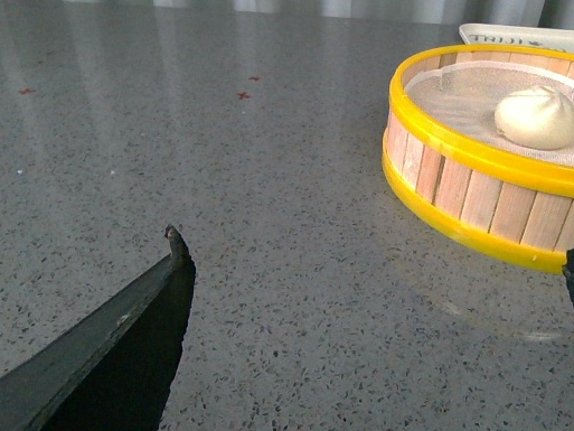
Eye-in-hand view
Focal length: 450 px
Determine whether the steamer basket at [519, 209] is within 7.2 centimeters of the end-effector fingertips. No.
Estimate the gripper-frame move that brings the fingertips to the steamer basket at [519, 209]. 9.1 centimeters right, 7.1 centimeters down and 12.1 centimeters forward.
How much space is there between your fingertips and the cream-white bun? 25.0 centimeters.
